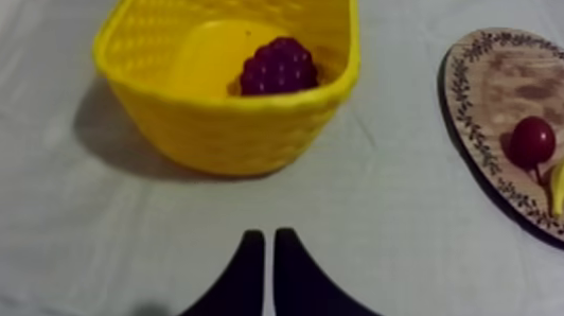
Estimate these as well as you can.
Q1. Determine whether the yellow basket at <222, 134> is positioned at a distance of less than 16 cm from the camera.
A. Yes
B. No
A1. B

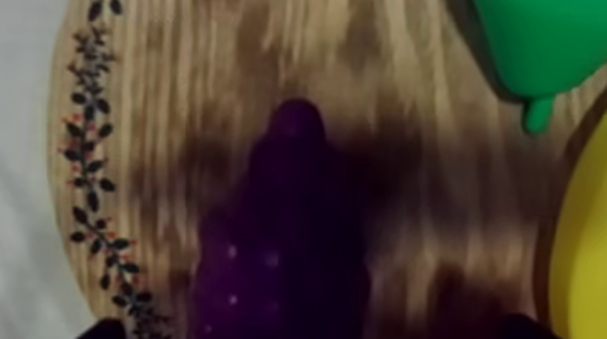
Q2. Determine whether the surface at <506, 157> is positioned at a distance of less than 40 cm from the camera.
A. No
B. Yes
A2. B

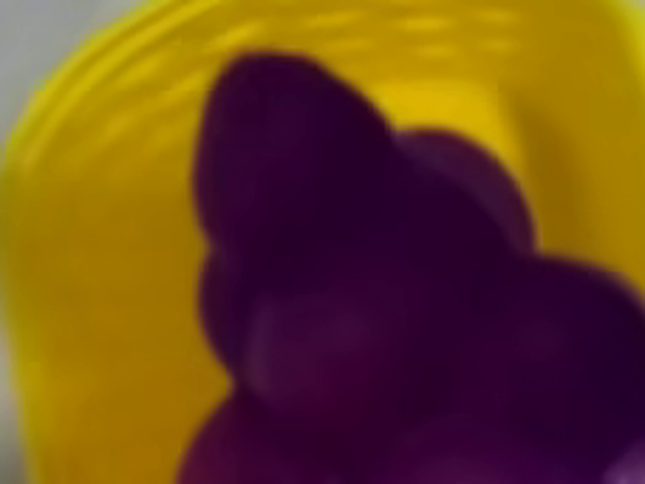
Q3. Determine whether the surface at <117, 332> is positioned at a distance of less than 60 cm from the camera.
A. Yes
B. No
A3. A

